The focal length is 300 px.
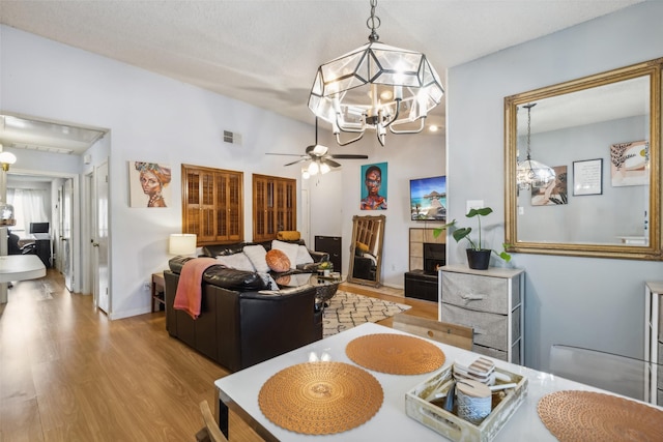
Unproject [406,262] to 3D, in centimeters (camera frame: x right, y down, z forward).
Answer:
(141, 78, 566)

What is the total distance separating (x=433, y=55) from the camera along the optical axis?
3.09 meters

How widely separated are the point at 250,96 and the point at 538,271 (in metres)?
4.53

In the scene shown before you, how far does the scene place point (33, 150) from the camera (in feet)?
17.8

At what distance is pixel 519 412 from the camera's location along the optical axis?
934 millimetres

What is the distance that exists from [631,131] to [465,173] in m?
1.22

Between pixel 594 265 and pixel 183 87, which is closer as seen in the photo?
pixel 594 265

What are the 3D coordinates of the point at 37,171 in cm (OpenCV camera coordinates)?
(-496, -84, 511)

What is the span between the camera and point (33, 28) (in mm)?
3055

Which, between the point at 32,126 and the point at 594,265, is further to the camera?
the point at 32,126

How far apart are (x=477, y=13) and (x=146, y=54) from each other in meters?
3.51

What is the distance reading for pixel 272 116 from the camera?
5645 millimetres

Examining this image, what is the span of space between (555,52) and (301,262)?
4031 mm

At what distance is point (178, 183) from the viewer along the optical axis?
4402mm

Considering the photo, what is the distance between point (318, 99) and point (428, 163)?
425 centimetres

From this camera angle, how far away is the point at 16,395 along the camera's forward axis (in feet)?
7.25

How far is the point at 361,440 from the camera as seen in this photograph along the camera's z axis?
0.82 meters

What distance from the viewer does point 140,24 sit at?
2895mm

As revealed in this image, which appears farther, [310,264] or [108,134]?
[310,264]

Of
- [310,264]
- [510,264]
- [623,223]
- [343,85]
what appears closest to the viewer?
[343,85]

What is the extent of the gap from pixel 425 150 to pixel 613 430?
506 cm

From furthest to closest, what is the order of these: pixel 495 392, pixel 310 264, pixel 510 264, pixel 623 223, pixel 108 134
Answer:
pixel 310 264, pixel 108 134, pixel 510 264, pixel 623 223, pixel 495 392

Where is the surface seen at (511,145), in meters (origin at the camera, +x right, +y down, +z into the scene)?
(1.64, -0.69, 2.77)
